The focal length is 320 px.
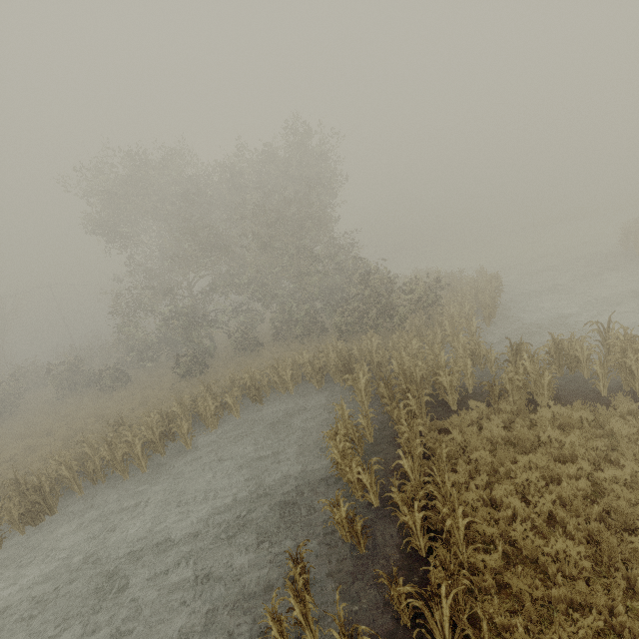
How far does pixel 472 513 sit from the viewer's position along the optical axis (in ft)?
23.3

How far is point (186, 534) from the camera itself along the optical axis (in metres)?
9.36

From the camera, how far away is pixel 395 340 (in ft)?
53.8

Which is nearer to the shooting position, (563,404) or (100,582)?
(100,582)

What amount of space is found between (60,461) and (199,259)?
15.7m

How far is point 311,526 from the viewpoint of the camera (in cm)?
841

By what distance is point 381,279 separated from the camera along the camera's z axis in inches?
771

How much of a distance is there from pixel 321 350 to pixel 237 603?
12.0 meters

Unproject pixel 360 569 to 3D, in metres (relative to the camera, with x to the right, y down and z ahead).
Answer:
(0.90, 5.44, 6.95)

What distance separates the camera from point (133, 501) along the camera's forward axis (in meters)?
11.5

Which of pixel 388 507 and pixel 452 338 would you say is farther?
pixel 452 338

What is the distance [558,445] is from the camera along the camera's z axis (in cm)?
816

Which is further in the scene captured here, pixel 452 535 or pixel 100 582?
pixel 100 582

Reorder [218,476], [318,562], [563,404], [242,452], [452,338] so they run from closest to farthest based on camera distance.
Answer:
[318,562], [563,404], [218,476], [242,452], [452,338]

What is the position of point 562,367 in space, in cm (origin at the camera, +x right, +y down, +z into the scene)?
(895, 178, 1176)

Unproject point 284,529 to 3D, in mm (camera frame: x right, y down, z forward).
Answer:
(-951, 5638, 8570)

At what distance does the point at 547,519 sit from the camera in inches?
271

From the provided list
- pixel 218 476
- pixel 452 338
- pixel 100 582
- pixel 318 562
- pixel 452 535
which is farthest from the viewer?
pixel 452 338

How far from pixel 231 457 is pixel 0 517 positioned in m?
8.65

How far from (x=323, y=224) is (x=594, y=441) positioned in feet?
66.6

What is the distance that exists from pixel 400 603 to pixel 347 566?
189 centimetres

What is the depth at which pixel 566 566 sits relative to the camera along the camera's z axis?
5535mm

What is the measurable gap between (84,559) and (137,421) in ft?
30.4
